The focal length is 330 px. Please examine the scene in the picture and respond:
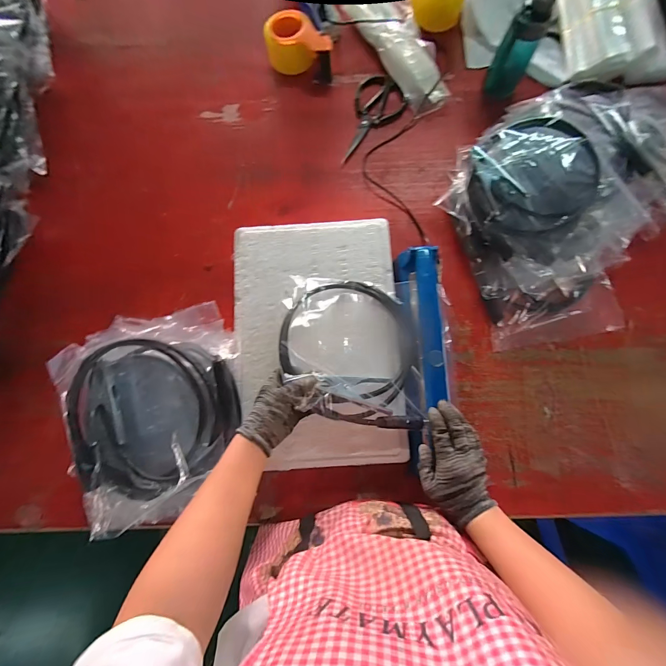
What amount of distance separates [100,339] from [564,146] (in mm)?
871

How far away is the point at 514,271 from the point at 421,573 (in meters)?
0.50

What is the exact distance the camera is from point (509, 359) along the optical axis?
0.61 meters

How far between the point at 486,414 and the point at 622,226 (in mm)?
422

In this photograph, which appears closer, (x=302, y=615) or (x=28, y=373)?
(x=302, y=615)

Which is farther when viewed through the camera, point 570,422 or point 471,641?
point 570,422

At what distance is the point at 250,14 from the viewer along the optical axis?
739 millimetres

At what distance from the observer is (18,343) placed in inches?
24.17

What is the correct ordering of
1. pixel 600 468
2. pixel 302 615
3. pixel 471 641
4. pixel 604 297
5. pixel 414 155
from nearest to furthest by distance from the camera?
pixel 471 641 → pixel 302 615 → pixel 600 468 → pixel 604 297 → pixel 414 155

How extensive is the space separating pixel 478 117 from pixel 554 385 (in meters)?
0.59

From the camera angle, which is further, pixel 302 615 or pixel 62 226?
pixel 62 226

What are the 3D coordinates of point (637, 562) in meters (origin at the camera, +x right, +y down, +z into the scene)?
(0.730, 0.549, 0.773)

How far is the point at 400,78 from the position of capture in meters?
0.70

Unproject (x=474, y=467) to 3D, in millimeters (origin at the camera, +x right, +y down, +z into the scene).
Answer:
(188, 177, 432)

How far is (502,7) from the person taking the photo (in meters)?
0.72

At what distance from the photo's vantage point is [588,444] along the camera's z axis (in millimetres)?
568

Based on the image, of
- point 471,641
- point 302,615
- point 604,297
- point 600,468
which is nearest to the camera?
point 471,641

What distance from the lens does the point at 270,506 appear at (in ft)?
1.88

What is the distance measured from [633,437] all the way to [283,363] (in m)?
0.62

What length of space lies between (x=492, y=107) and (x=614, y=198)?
0.32 meters

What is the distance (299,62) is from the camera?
691 mm

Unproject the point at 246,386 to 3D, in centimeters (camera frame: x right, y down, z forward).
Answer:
(-14.4, 9.0, 56.0)

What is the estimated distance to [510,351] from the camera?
61.0 cm
